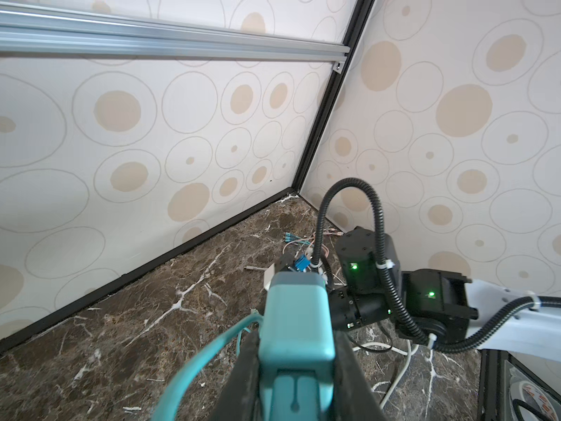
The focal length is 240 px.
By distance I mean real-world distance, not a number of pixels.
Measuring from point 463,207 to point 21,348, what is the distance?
925mm

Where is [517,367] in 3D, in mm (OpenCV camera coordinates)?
(641, 395, 593)

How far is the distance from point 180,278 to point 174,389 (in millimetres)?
489

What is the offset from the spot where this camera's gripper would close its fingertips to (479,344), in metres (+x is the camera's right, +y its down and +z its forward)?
(0.209, 0.084, 0.145)

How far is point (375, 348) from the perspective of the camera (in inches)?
21.24

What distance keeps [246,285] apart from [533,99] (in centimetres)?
69.9

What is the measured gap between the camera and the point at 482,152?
20.13 inches

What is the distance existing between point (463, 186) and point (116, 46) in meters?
0.709

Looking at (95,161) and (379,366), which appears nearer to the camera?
(95,161)

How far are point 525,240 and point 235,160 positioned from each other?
0.713 m

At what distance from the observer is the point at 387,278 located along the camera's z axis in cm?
26.3

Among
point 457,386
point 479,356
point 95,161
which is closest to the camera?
point 95,161

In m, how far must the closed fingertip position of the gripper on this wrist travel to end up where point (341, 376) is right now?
0.029

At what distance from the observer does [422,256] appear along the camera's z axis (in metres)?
0.692

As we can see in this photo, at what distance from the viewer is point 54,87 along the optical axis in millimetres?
287

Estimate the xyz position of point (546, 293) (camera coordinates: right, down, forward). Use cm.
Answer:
(63.6, 18.5, 52.0)

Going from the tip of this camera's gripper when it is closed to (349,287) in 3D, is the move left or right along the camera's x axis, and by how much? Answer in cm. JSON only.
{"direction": "right", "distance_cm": 8.8}

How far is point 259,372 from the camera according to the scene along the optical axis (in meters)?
0.078

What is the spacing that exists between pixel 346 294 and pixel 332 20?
0.561 meters

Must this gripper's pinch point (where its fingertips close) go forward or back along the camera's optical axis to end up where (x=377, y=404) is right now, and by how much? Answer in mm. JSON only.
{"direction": "back", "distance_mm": 35}

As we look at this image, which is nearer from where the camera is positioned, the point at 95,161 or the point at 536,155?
the point at 95,161

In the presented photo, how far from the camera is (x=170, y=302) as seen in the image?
0.503 meters

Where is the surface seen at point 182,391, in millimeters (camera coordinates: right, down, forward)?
(-40, 68, 98)

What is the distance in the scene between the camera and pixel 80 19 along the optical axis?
244 mm

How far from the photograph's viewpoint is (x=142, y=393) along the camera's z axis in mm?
399

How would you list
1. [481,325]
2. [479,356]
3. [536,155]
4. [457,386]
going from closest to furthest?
[481,325] < [536,155] < [457,386] < [479,356]

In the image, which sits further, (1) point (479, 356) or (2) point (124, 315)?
(1) point (479, 356)
